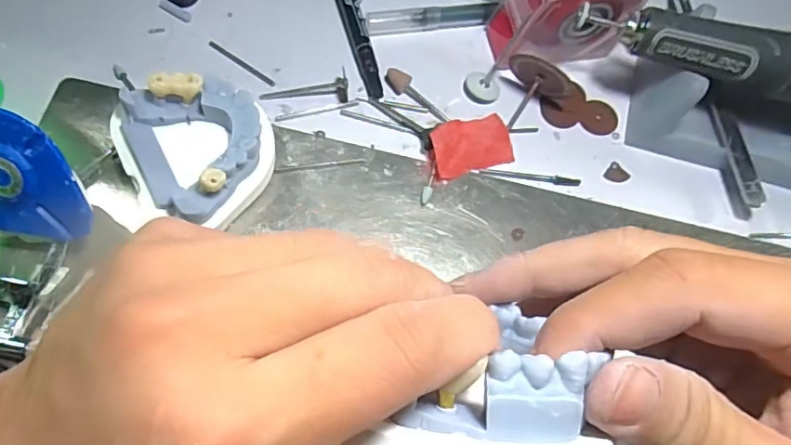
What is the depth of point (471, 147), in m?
0.257
